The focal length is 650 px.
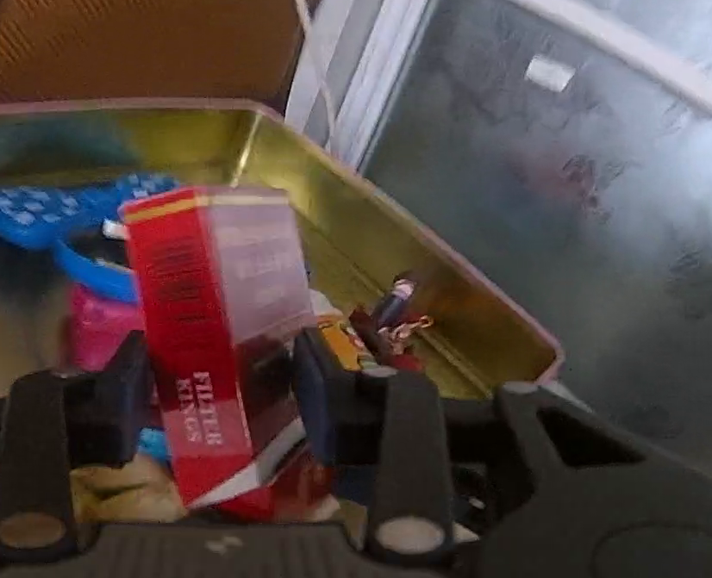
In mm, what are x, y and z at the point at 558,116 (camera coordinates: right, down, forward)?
(180, -141, 525)

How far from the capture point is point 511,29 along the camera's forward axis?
52.5 centimetres

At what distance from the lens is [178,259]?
0.396 ft

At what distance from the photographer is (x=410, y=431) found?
9.0cm

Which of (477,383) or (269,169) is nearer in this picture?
(477,383)

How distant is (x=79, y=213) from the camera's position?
34.2 centimetres

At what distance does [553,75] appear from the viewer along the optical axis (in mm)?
516

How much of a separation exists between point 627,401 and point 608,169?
0.21 m

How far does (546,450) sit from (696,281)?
48.6 centimetres

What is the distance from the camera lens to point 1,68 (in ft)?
1.18

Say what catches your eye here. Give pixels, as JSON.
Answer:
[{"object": "red pack", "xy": [214, 331]}]

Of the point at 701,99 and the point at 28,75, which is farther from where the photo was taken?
the point at 701,99

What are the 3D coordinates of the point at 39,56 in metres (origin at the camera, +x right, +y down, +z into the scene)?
(-0.212, -0.157, 0.377)

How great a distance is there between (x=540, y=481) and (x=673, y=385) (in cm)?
52.4

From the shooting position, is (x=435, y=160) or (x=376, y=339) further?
(x=435, y=160)

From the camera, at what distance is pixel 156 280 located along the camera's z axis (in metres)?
0.12

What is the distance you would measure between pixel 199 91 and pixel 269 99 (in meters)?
0.10

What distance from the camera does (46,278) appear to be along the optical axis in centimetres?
33.4
